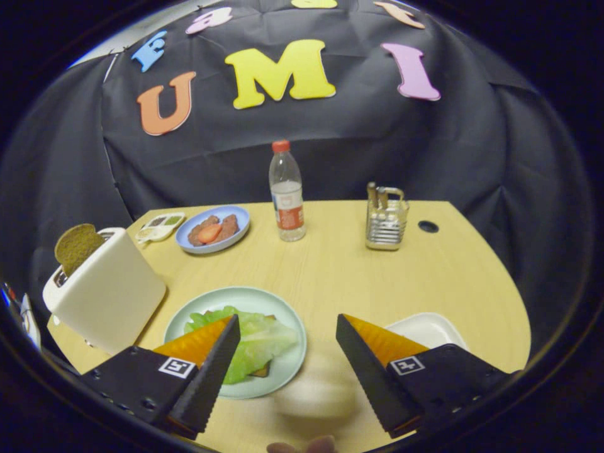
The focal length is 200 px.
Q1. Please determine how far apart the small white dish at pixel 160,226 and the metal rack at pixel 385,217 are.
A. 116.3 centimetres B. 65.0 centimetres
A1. B.

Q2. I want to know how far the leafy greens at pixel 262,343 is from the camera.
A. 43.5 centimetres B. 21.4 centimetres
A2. B.

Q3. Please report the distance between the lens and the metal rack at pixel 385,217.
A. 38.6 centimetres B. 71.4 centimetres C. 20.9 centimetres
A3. A.

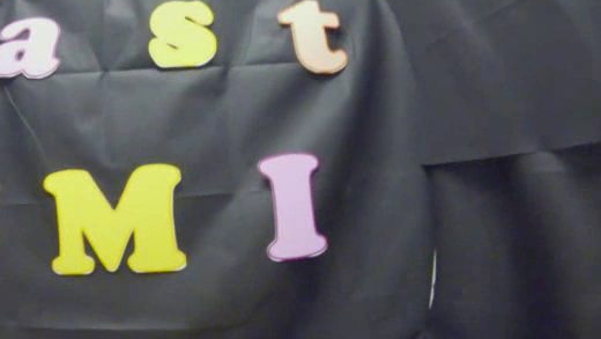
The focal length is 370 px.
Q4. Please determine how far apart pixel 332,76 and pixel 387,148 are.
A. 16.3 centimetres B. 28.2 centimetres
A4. B.

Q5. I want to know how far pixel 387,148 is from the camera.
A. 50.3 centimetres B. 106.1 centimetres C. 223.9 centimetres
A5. B.

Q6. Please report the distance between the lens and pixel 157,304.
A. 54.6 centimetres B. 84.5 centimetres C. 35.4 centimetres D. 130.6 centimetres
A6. B.

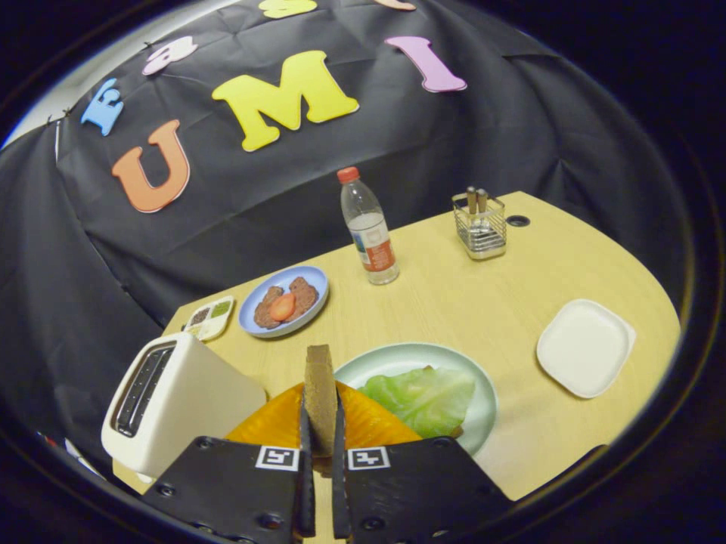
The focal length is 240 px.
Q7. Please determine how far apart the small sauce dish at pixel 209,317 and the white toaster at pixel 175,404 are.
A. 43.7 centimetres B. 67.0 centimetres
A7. A.

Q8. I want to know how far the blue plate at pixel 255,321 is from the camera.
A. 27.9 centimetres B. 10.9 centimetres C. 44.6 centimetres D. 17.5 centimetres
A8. C.

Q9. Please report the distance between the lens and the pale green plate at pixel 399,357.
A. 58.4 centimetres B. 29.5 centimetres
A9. B.

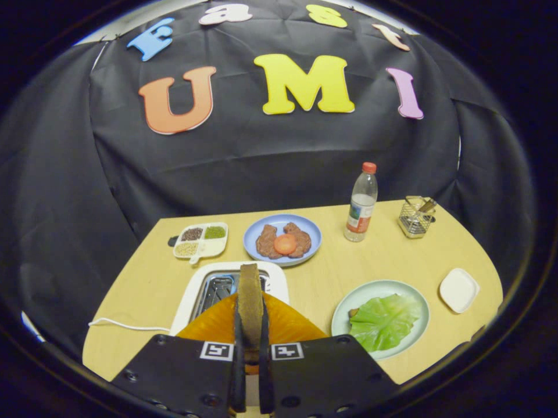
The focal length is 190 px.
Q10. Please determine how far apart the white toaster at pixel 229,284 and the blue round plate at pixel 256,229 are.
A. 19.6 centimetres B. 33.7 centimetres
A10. B.

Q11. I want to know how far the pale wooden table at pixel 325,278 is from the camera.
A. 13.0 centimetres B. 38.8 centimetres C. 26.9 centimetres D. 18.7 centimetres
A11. B.

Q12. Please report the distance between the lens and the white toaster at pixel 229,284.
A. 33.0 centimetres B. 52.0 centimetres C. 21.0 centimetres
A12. C.

